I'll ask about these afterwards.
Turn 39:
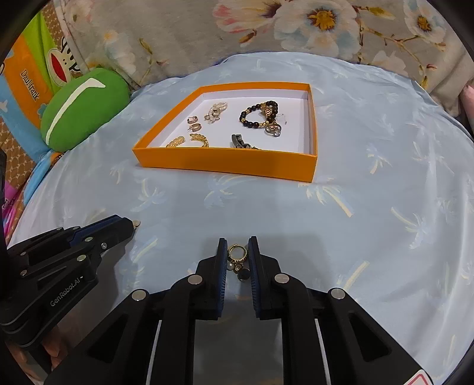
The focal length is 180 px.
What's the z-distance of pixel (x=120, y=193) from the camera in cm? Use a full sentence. Measured from the camera, pixel (x=120, y=193) is 19.5 cm away.
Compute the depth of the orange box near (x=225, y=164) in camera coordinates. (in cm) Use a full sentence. The range from the camera to the orange box near (x=225, y=164) is 17.4 cm.
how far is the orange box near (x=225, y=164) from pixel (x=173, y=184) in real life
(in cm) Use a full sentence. Taking depth into account, pixel (x=173, y=184) and the orange box near (x=225, y=164) are 6.0 cm apart.
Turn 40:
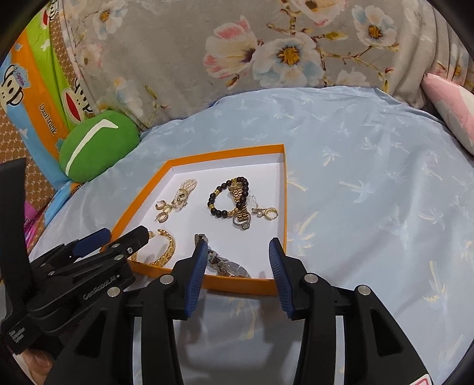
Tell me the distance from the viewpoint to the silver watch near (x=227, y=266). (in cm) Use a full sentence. The depth at the silver watch near (x=227, y=266) is 14.9 cm.
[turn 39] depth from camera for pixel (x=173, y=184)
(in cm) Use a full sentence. Measured from the camera, pixel (x=173, y=184) is 18.6 cm away.
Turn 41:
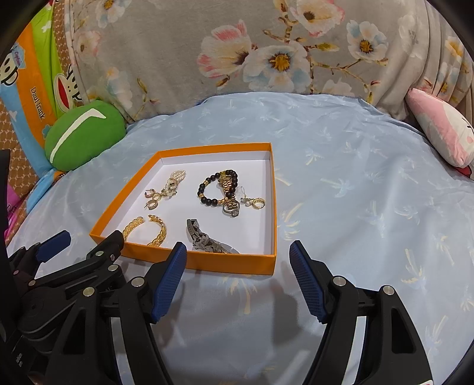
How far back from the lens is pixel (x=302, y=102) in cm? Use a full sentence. The camera is separated from pixel (x=302, y=102) by 47.3 cm.
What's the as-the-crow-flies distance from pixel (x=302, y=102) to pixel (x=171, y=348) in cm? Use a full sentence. Pixel (x=171, y=348) lies at a distance from pixel (x=302, y=102) of about 60.3 cm.
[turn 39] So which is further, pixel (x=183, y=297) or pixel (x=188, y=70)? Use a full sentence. Comparing how far pixel (x=183, y=297) and pixel (x=188, y=70) are from the camera, the farther is pixel (x=188, y=70).
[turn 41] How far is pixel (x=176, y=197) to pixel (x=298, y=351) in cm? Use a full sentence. In the real scene, pixel (x=176, y=197) and pixel (x=298, y=351) are separated by 23.6 cm, point to point.
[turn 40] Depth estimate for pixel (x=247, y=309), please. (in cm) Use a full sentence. The estimated depth of pixel (x=247, y=309) from the camera is 12.8 cm.
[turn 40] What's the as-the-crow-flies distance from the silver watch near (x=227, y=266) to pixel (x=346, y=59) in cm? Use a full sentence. A string stretched from the silver watch near (x=227, y=266) to pixel (x=346, y=59) would measure 63.4 cm.
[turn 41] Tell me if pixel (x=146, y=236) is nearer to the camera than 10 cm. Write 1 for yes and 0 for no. 0
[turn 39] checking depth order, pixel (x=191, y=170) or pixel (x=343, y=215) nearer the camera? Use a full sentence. Between pixel (x=191, y=170) and pixel (x=343, y=215), the one that comes first in depth is pixel (x=343, y=215).
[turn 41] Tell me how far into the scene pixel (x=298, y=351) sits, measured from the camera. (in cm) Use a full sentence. Pixel (x=298, y=351) appears at a camera distance of 9.3 cm.
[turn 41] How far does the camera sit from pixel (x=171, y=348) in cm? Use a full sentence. From where the picture was taken, pixel (x=171, y=348) is about 10.1 cm away.
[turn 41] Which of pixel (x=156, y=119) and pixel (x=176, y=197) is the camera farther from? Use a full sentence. From the camera's viewpoint, the farther of pixel (x=156, y=119) and pixel (x=176, y=197) is pixel (x=156, y=119).
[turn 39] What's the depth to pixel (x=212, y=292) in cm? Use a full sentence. Measured from the camera, pixel (x=212, y=292) is 7.2 cm away.
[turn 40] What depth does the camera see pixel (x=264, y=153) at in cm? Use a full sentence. From the lens, pixel (x=264, y=153) is about 27.9 cm away.
